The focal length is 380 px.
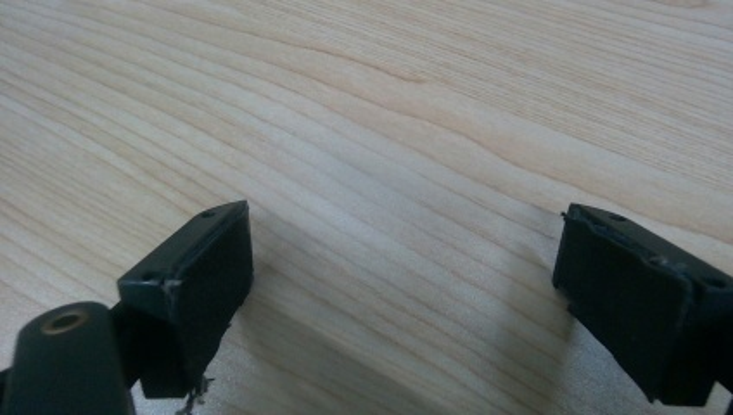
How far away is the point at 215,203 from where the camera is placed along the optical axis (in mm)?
114

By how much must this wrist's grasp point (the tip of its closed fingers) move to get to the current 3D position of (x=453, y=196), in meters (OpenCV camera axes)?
(0.021, -0.012, 0.016)

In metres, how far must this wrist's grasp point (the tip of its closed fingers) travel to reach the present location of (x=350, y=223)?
0.015

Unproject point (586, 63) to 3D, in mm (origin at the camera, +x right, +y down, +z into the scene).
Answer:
(98, -64, 164)

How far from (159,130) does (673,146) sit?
18.8cm

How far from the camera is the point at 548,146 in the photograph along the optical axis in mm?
142

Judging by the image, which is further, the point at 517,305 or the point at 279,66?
the point at 279,66

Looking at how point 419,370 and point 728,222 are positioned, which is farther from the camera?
point 728,222

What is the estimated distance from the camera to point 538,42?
16.7 centimetres

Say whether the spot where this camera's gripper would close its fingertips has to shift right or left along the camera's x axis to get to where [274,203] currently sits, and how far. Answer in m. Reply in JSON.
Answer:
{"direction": "left", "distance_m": 0.038}

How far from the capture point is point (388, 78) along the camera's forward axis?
0.150 meters

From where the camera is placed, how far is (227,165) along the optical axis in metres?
0.123

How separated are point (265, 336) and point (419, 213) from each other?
60 mm

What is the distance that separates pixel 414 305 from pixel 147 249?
7.5 centimetres

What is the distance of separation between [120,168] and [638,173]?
7.01 inches

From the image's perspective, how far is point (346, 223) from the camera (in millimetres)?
118

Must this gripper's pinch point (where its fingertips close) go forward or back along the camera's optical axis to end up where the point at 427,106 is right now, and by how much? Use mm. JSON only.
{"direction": "forward", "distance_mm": 33}

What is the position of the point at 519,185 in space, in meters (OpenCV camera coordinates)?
(0.055, -0.008, 0.133)

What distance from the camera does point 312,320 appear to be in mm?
100

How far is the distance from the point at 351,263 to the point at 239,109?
0.071 metres

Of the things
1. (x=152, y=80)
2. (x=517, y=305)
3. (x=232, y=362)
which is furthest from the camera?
(x=152, y=80)

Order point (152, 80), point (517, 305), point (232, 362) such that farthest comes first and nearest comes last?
point (152, 80) → point (517, 305) → point (232, 362)

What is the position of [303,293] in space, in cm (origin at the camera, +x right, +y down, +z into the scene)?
(-1.7, 2.3, 10.4)

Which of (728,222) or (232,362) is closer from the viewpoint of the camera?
(232,362)

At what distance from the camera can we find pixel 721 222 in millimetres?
127

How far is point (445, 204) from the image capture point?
12.6 centimetres

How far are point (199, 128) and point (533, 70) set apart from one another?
136mm
